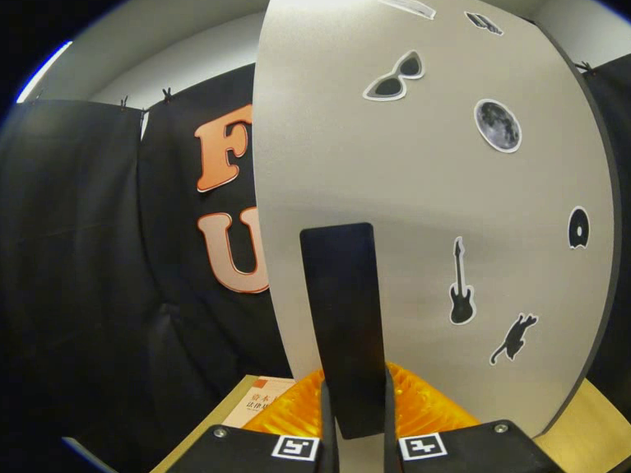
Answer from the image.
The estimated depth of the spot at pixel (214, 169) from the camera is 818 millimetres.
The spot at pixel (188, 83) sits 848 millimetres from the camera.
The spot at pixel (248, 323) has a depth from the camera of 840 millimetres.
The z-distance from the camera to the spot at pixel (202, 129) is 823 millimetres.
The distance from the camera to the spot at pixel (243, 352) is 851 millimetres.
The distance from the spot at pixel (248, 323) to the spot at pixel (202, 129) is 777 millimetres.
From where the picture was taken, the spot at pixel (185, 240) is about 856 millimetres away.
